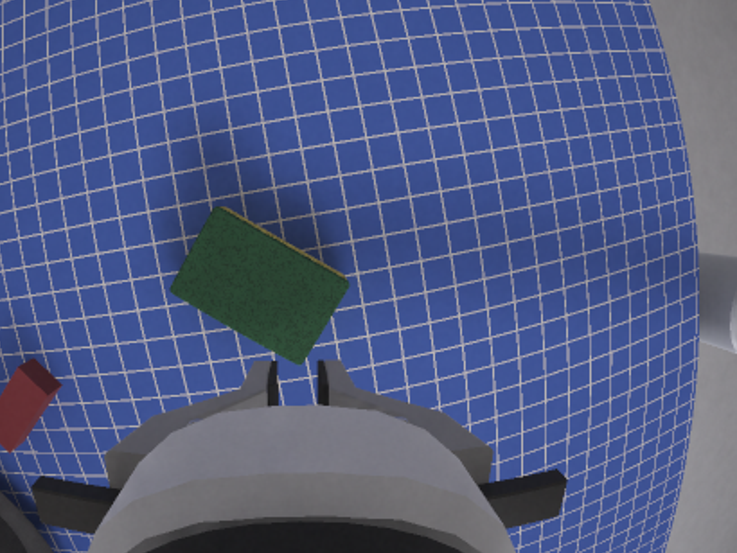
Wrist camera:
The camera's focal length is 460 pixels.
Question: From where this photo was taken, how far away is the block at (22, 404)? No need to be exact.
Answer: It's roughly 24 cm from the lens.

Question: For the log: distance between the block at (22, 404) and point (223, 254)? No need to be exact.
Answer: roughly 19 cm

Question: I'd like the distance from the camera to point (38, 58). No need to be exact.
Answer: Around 23 cm.

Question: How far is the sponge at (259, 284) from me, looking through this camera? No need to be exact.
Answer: About 25 cm from the camera.

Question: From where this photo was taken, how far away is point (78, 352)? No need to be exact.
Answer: Somewhere near 27 cm.

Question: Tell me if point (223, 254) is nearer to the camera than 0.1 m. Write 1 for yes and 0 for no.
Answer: 0

